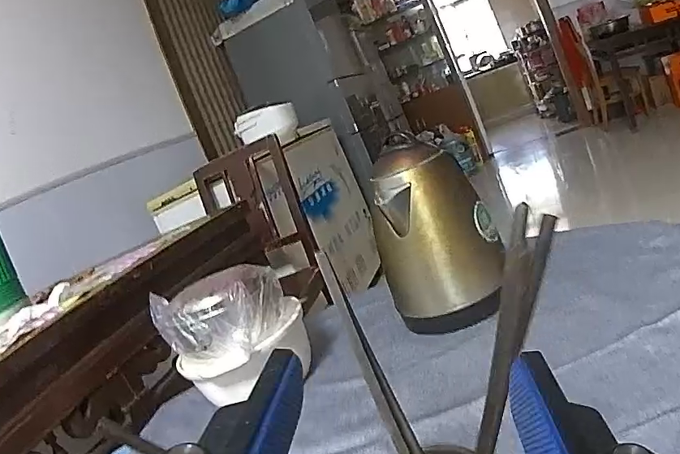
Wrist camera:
Q: If this photo were rotated 90 degrees clockwise, would the white bowl located at (222, 386) end up nearer the bottom or top?
A: Top
Q: Which way should a virtual pan shift the view, left or right, so that the white bowl located at (222, 386) drifts toward the centre?
A: Left
